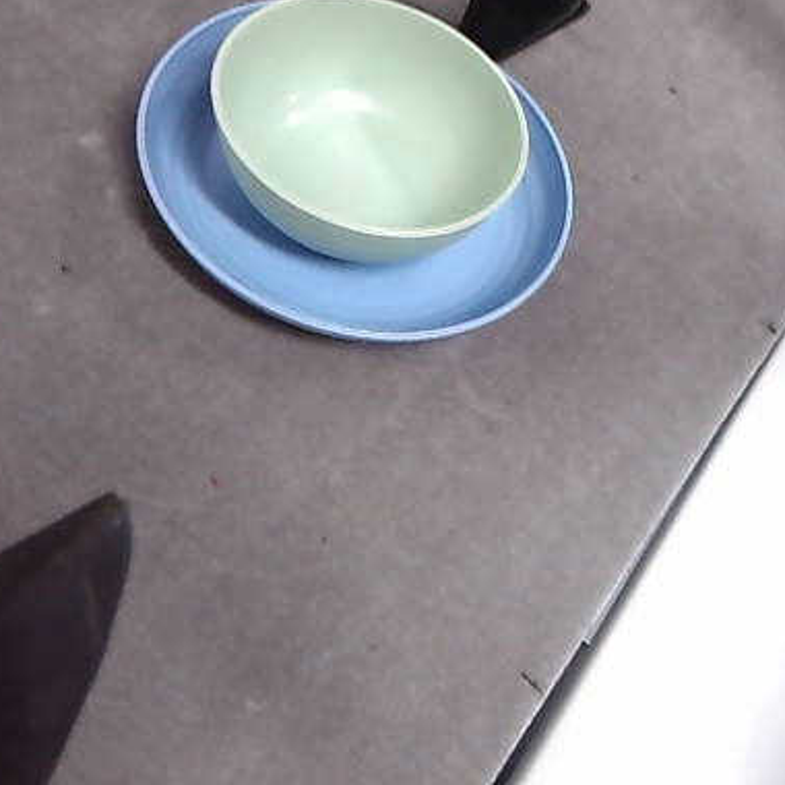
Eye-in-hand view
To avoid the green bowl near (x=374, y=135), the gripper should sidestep right.
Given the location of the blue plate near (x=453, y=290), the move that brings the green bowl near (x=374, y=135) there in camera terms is 4 centimeters right, 8 centimeters down and 4 centimeters back.
